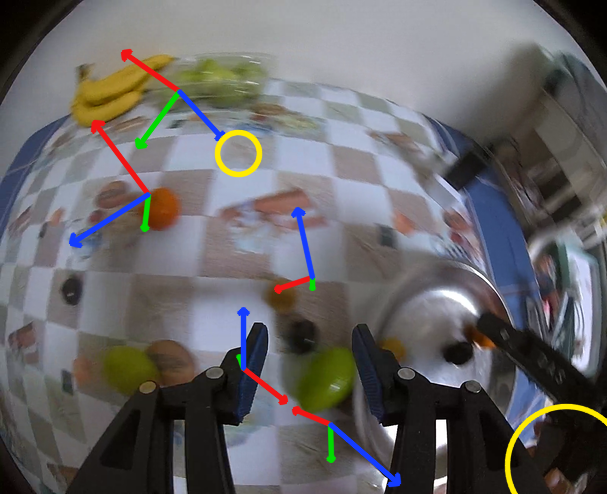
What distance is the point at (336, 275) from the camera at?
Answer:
21.2 cm
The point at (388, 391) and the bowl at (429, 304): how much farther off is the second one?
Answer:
14.8 cm
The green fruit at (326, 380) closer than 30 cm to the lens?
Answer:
Yes
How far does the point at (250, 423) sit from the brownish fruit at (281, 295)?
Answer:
10.9 cm
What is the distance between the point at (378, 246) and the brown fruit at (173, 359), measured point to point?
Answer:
21.9 cm
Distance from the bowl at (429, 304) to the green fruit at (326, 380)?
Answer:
14.0 cm
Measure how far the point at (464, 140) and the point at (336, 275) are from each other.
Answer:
49.7 cm
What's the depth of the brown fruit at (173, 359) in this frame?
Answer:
15.7 cm
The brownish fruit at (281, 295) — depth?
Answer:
17.5 cm
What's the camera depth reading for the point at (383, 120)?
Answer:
32.7 cm
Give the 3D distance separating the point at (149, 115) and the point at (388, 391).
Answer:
43.4 cm
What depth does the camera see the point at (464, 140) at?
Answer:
39.9 cm
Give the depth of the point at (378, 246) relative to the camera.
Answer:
23.2 cm
